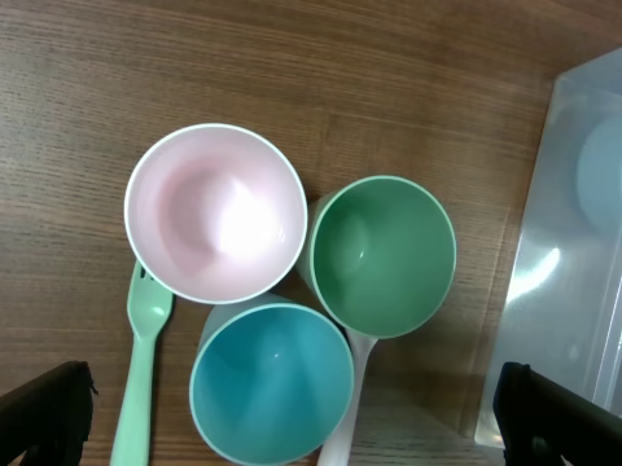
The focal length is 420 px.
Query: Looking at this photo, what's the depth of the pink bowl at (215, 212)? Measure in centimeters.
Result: about 25.4 cm
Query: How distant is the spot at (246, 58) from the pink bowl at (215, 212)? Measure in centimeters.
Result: about 9.6 cm
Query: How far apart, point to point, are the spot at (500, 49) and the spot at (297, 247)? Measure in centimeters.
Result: about 23.2 cm
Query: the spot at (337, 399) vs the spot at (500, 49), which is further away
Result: the spot at (500, 49)
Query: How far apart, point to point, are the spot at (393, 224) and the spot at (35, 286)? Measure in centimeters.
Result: about 20.8 cm
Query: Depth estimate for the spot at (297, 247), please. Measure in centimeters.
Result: about 18.6 cm
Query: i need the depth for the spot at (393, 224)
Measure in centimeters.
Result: about 25.0 cm
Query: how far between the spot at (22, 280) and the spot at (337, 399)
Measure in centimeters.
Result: about 18.5 cm
